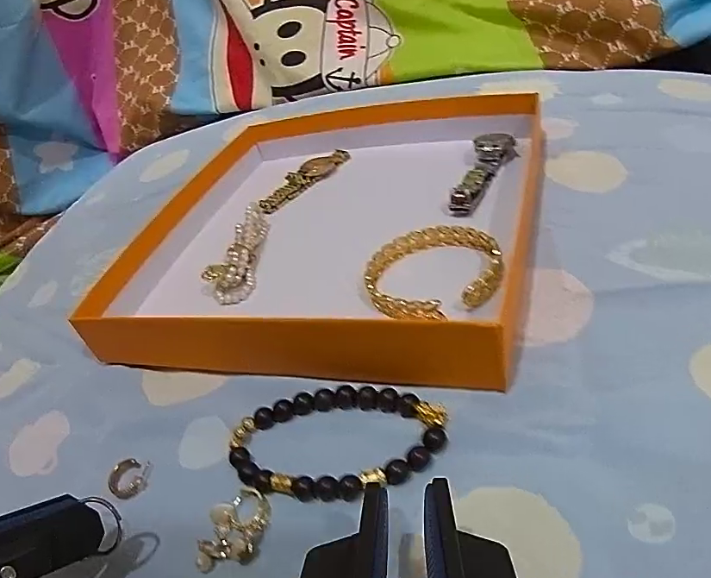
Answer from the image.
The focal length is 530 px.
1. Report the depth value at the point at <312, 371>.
The point at <312, 371> sits about 19.9 cm away.
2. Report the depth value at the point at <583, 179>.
The point at <583, 179> sits about 26.6 cm away.
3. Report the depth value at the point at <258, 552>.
The point at <258, 552> sits about 15.3 cm away.
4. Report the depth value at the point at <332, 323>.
The point at <332, 323> sits about 17.8 cm away.
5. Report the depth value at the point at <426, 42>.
The point at <426, 42> sits about 52.2 cm away.
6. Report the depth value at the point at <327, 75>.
The point at <327, 75> sits about 52.9 cm away.
